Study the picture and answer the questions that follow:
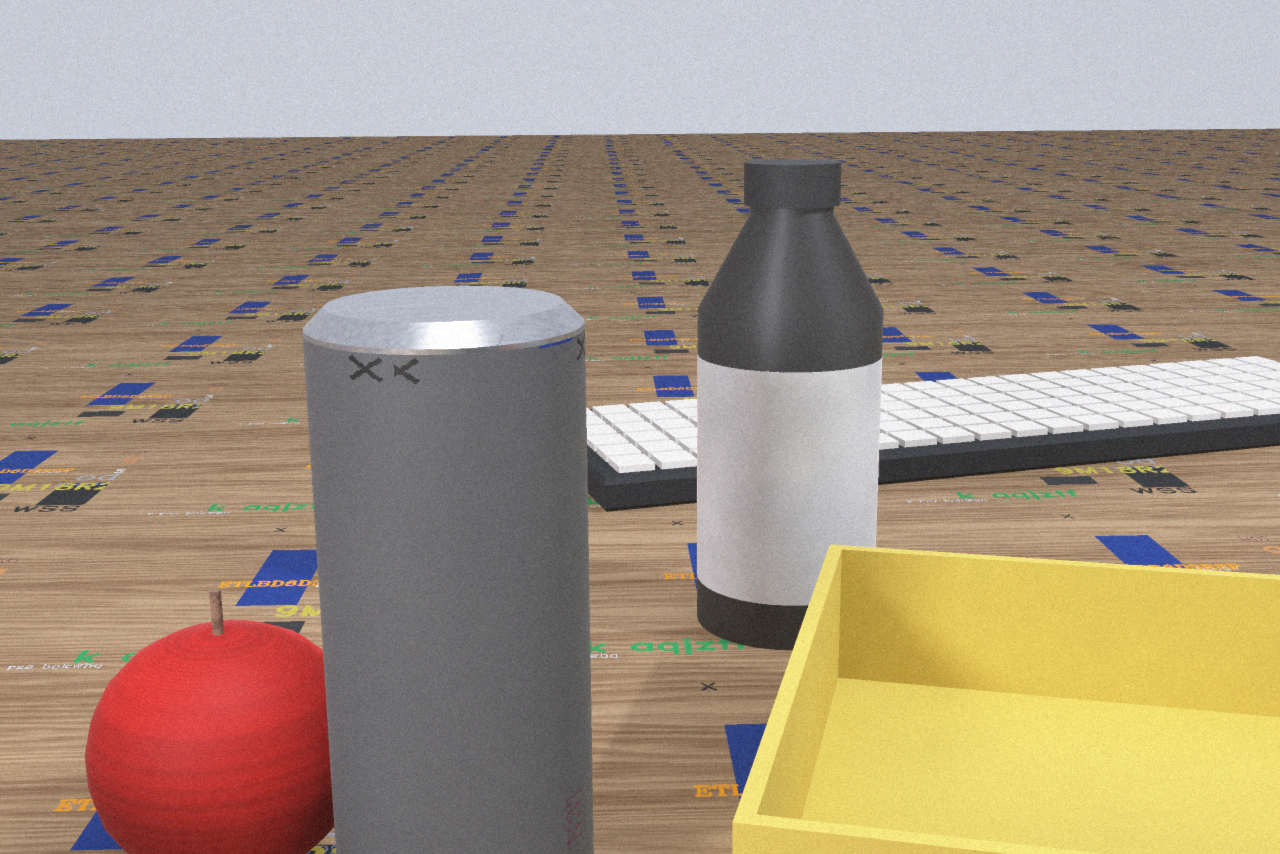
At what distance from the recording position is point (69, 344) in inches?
38.46

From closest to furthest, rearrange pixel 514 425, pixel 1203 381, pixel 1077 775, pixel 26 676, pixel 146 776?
1. pixel 514 425
2. pixel 146 776
3. pixel 1077 775
4. pixel 26 676
5. pixel 1203 381

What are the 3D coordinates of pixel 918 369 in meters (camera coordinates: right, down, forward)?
(0.171, -0.035, 0.873)

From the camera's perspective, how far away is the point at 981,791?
1.155 ft

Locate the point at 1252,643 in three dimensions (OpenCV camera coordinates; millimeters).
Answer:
(167, 59, 388)

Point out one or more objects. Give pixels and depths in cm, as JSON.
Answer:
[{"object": "keyboard", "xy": [976, 426], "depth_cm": 65.9}]

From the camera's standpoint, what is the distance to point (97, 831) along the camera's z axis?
342 millimetres

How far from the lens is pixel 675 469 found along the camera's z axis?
0.602m

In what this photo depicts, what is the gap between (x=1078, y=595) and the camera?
0.397 m

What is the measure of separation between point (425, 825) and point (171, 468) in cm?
43.7

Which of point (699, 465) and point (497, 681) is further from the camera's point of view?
point (699, 465)

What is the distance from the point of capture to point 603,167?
112.51 inches

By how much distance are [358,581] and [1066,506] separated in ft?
1.331

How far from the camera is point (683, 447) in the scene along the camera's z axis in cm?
63.3

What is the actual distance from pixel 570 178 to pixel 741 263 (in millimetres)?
2160

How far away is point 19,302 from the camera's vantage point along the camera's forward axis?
116.4 cm

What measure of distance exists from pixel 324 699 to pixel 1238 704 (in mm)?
249

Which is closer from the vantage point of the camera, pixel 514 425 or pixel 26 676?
pixel 514 425
